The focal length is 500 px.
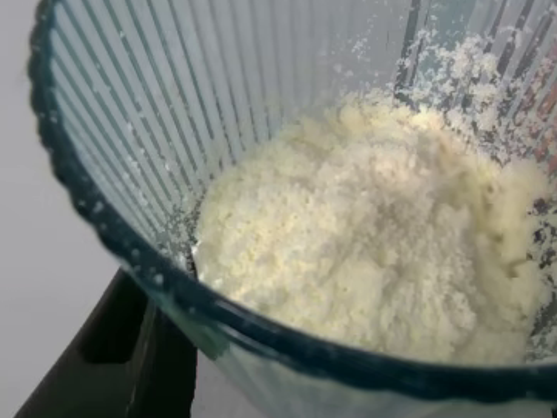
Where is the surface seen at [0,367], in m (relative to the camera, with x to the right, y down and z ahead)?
(-0.296, 0.171, 0.548)

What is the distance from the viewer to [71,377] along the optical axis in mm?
75

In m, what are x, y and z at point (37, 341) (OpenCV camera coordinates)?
(-0.244, 0.135, 0.520)

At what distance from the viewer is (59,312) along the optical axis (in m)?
0.488

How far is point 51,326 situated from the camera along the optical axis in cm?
50.4

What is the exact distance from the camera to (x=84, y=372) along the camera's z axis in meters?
0.076

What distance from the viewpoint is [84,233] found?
0.409 meters

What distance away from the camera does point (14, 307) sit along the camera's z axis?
1.562 feet

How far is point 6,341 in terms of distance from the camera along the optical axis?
51.5cm

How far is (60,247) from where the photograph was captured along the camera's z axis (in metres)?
0.420

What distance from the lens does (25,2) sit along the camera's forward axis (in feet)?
0.916

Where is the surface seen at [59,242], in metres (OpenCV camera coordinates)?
(-0.175, 0.028, 0.414)
